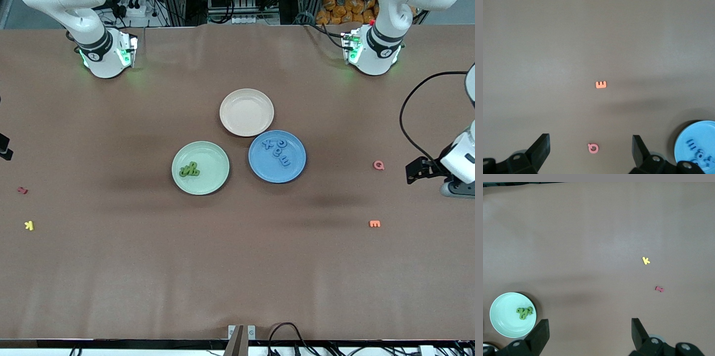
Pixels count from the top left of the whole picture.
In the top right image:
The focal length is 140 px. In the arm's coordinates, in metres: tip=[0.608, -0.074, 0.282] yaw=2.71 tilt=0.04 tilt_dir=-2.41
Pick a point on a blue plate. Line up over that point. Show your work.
Blue plate: at (690, 138)
Spot straight below the gripper: (595, 103)
Error right in the image ≈ 0.311 m
Error up in the image ≈ -0.126 m
Image right, in the arm's axes = (cos(yaw), sin(yaw)) = (cos(2.71), sin(2.71)) = (-0.908, 0.418)
Image up, in the arm's axes = (-sin(yaw), cos(yaw)) = (-0.418, -0.908)
Move = error right × image right + error up × image up = 0.311 × (-0.908, 0.418) + (-0.126) × (-0.418, -0.908) = (-0.230, 0.244) m
New position = tip + move = (0.608, -0.074) + (-0.230, 0.244) = (0.378, 0.170) m
Length of the move = √((-0.230)² + 0.244²) = 0.335 m
Lined up before the move (within 0.02 m)? 0.335 ≥ 0.02, so no
